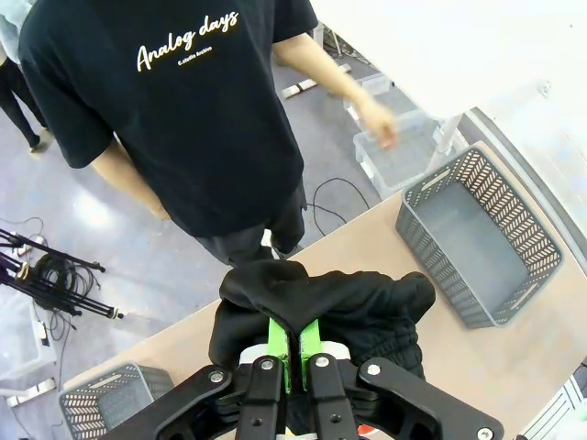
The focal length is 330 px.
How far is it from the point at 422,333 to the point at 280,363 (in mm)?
562

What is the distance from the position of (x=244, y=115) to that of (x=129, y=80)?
203 mm

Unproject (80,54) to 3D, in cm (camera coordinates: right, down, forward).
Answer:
(-26.4, -20.8, 31.8)

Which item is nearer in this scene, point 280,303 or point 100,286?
point 280,303

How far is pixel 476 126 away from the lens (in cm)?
178.9

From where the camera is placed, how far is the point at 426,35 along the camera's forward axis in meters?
0.932

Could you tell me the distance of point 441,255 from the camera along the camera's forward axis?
0.518 m

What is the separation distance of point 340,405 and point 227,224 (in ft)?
2.210

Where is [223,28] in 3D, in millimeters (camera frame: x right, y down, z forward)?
(-92, -261, 392)

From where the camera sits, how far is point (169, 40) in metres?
0.363

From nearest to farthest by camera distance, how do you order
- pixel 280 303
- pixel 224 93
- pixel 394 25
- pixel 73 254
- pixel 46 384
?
pixel 280 303, pixel 224 93, pixel 394 25, pixel 46 384, pixel 73 254

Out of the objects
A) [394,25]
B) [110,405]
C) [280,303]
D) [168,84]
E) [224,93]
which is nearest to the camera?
[280,303]

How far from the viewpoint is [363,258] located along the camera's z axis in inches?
25.40

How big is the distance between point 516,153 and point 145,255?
221.3 centimetres

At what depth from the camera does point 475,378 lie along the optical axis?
523 mm

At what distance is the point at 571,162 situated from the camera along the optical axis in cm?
128.9

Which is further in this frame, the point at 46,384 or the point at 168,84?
the point at 46,384

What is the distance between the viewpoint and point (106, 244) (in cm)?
169.8

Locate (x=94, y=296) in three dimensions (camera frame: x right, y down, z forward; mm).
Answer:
(-1080, 417, 1574)

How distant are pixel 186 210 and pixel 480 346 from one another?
657 millimetres

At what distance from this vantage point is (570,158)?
128.3 centimetres

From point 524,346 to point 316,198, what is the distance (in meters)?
1.264

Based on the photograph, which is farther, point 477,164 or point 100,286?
point 100,286
